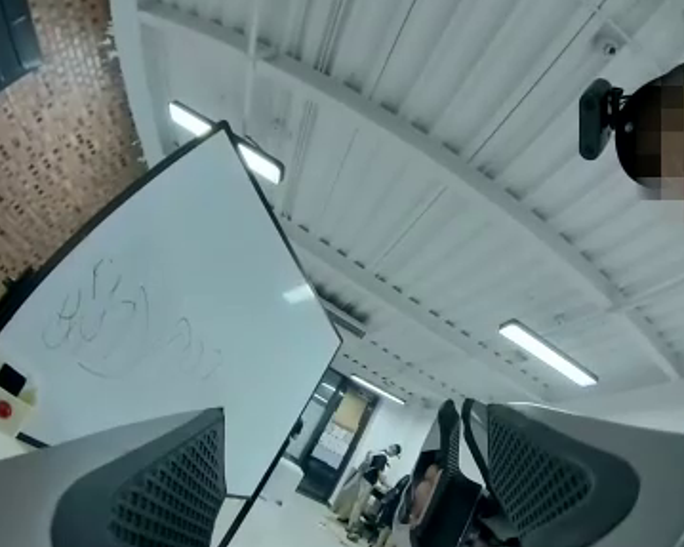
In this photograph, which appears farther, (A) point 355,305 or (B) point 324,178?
(A) point 355,305

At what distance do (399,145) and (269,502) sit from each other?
474.4 centimetres

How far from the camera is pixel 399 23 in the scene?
1.20 meters

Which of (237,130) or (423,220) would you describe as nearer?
(423,220)

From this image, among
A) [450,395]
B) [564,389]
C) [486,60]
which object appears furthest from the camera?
[450,395]

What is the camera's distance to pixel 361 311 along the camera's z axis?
3962 mm

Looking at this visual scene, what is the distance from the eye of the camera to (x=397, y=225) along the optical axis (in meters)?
2.42

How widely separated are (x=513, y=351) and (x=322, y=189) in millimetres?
2785

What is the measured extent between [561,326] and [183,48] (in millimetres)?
4249

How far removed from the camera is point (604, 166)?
1186 millimetres

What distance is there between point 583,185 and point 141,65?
11.811 feet

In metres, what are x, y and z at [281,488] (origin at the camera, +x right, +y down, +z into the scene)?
(-0.931, 3.178, 3.665)

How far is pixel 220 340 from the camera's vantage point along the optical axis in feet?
2.77

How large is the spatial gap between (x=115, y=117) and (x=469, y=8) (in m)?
2.96

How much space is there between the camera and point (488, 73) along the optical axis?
47.00 inches

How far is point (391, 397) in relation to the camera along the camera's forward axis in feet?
18.58

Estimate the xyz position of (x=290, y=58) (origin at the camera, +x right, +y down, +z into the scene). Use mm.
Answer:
(-361, -1430, 1627)

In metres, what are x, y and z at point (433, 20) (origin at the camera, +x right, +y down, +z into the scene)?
(0.447, -1.288, 1.114)

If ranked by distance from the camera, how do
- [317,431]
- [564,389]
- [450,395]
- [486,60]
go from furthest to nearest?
[317,431] → [450,395] → [564,389] → [486,60]

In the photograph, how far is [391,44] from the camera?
1.31 meters

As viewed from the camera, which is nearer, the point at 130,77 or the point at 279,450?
the point at 279,450

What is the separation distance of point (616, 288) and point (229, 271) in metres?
2.57

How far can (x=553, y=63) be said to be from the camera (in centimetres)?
98.5
